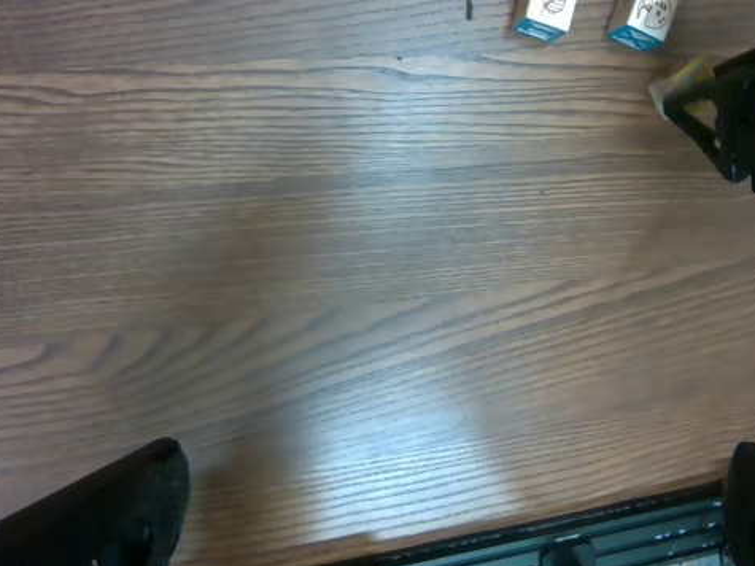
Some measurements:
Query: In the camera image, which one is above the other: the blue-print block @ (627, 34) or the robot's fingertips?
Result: The blue-print block @ (627, 34).
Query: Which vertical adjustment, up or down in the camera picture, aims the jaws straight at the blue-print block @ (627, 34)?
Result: Up.
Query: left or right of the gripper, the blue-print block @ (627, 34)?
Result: Right.
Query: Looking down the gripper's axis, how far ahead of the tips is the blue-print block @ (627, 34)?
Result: 31.7 cm.
